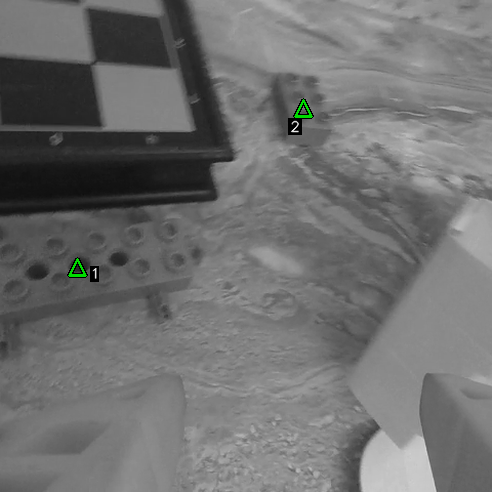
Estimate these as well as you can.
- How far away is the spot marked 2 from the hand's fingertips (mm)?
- 221 mm.
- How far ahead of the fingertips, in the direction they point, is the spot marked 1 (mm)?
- 88 mm.
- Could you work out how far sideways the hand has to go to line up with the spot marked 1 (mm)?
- 101 mm left.
